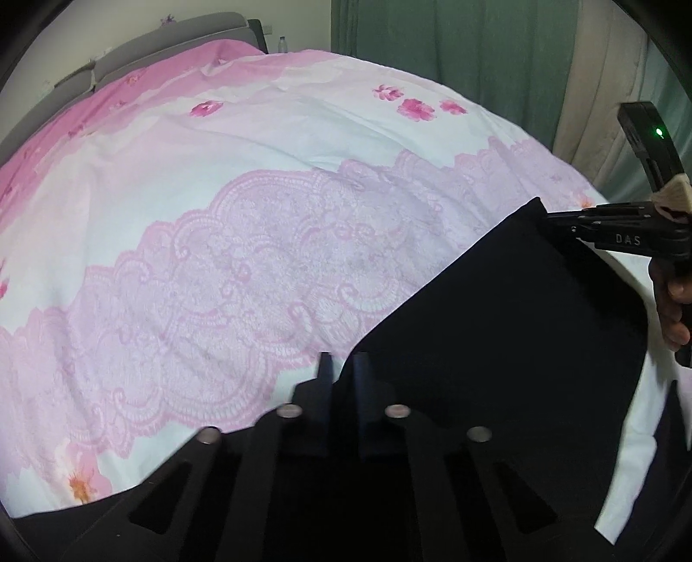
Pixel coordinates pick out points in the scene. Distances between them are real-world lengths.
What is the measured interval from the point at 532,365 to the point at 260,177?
0.690 ft

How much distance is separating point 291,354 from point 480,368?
9.4cm

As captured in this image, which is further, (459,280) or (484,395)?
(459,280)

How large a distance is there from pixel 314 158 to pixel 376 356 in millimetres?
155

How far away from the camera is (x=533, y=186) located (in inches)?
8.64

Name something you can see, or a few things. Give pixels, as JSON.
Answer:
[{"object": "grey headboard", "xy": [172, 39]}]

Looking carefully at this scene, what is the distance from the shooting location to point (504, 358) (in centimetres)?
12.0

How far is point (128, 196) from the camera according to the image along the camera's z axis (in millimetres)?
166

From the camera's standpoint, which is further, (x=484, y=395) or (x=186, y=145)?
(x=186, y=145)

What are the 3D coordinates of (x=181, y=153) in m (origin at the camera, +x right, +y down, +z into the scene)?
(-0.156, -0.137, 0.197)

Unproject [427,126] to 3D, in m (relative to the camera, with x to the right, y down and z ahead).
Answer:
(0.095, -0.185, 0.241)

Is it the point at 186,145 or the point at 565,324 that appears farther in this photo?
the point at 186,145

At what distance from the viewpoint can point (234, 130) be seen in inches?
8.55

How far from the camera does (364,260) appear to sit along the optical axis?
148 mm

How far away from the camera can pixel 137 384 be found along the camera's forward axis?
0.347 feet

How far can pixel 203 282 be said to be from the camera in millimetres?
131

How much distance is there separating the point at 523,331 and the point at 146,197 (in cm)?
28.5

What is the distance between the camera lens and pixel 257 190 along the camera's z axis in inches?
6.26
